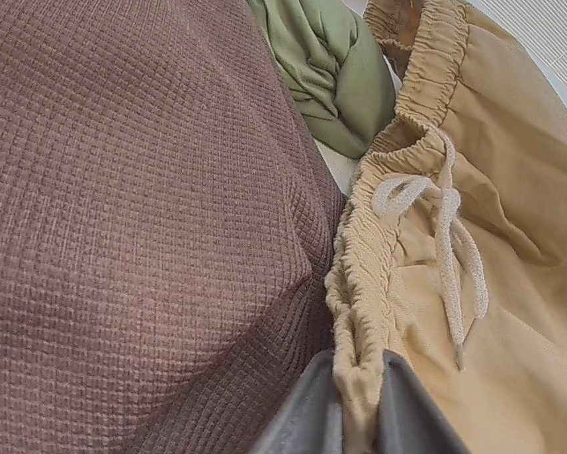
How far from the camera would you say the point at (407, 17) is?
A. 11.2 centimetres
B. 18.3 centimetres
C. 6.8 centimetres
B

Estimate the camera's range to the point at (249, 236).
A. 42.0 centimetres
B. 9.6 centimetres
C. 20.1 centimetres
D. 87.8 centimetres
B

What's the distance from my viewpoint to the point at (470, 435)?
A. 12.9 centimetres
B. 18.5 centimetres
A

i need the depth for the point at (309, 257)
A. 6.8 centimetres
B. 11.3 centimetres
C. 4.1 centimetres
B

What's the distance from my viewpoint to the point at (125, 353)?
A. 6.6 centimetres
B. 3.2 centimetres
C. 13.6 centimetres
A

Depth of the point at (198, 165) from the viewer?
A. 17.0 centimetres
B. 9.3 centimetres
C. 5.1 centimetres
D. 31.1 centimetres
B

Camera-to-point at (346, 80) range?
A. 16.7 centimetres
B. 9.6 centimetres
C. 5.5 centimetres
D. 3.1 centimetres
A

